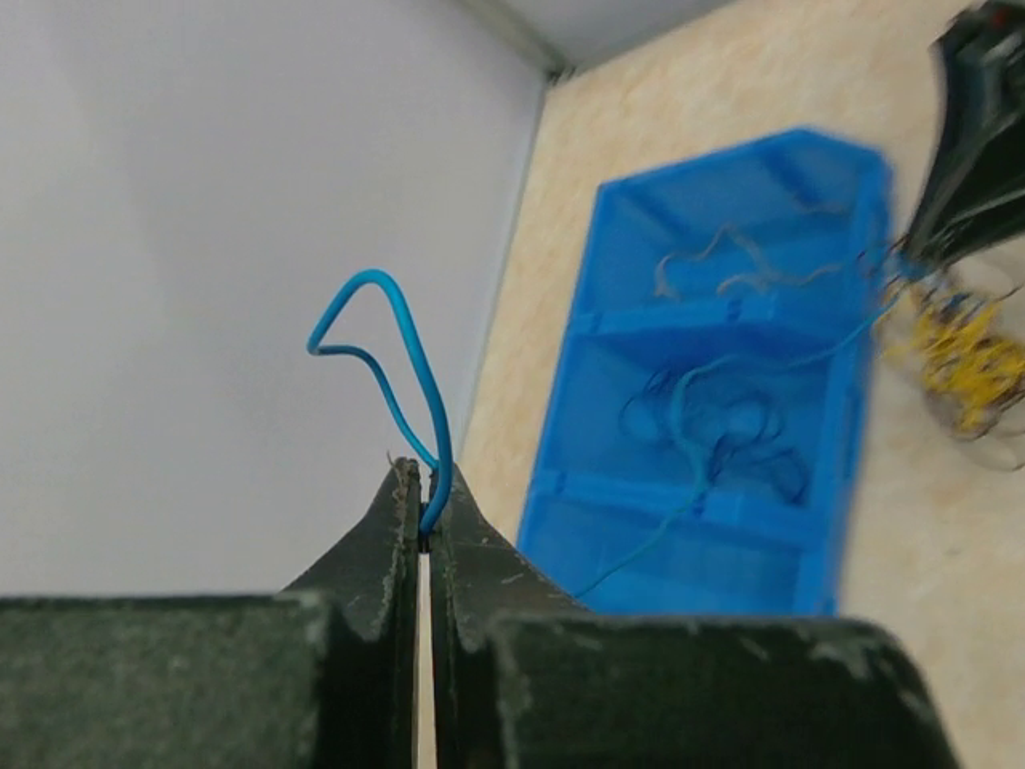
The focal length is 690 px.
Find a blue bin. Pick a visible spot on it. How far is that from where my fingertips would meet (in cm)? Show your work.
Where the fingertips would meet: pixel (427, 474), depth ≈ 14.9 cm
Blue bin: pixel (758, 220), depth ≈ 65.6 cm
Forward = object depth - fingertip depth = 65.6 - 14.9 = 50.7 cm
Right of the fingertips ≈ 31.5 cm
Down from the fingertips ≈ -17.6 cm
Total distance = sqrt(forward^2 + right^2 + down^2) = sqrt(50.7^2 + 31.5^2 + (-17.6)^2) = 62.2 cm
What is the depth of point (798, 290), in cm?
61.3
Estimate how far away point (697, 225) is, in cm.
69.7
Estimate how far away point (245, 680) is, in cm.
3.2
